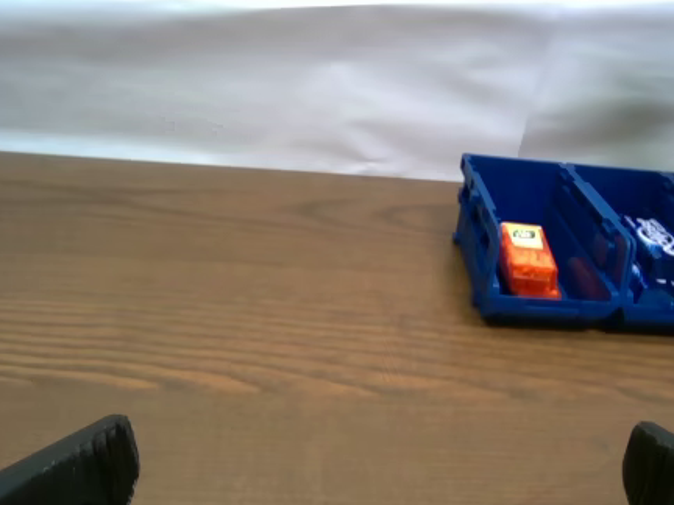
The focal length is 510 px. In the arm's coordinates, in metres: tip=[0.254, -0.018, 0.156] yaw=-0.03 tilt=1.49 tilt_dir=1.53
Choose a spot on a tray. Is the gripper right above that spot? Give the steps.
Tray: pixel (506, 301)
Going straight down, the gripper lands: below the image
Gap right in the image ≈ 0.099 m
Gap up in the image ≈ 0.247 m
Image right, in the arm's axes = (cos(yaw), sin(yaw)) = (cos(-0.03), sin(-0.03)) = (1.000, -0.030)
Image up, in the arm's axes = (-sin(yaw), cos(yaw)) = (0.030, 1.000)
Move = gap right × image right + gap up × image up = 0.099 × (1.000, -0.030) + 0.247 × (0.030, 1.000) = (0.106, 0.244) m
Target = tip + move = (0.254, -0.018) + (0.106, 0.244) = (0.360, 0.226) m
Distance to move = √(0.106² + 0.244²) = 0.266 m
Lined up (within 0.02 m)? 0.266 ≥ 0.02, so no
